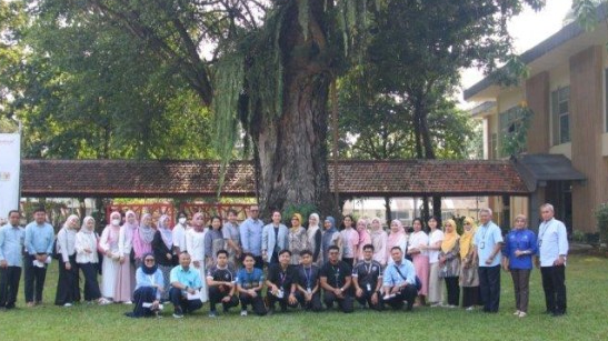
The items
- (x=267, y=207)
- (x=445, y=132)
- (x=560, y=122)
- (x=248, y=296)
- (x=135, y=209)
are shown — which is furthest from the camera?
(x=445, y=132)

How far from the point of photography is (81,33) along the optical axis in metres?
18.2

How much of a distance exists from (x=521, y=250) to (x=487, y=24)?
32.0ft

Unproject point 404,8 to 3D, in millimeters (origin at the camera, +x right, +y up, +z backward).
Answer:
(2251, 3652, -16714)

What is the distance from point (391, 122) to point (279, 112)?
51.0 feet

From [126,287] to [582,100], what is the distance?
57.3 feet

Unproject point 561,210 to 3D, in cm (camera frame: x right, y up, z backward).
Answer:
(923, -143, -2659)

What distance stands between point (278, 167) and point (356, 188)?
8.15m

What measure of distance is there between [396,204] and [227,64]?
36022mm

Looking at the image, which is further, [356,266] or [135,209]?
[135,209]

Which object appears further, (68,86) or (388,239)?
(68,86)

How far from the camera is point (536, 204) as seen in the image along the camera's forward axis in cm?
2433

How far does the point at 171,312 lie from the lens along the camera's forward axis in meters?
11.0

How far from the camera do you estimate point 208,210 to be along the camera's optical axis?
72.8 ft

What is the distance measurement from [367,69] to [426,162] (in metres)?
7.22

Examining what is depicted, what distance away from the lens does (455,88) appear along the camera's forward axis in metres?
32.7

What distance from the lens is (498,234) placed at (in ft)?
35.3

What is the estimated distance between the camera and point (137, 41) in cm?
1722

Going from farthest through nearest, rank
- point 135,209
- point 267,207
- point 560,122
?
point 560,122 > point 135,209 > point 267,207

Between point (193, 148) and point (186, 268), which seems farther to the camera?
point (193, 148)

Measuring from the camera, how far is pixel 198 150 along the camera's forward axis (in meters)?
28.5

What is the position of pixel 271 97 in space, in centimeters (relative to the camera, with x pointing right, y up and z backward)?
(-69, 156, -1577)

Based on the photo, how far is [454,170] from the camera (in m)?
25.0
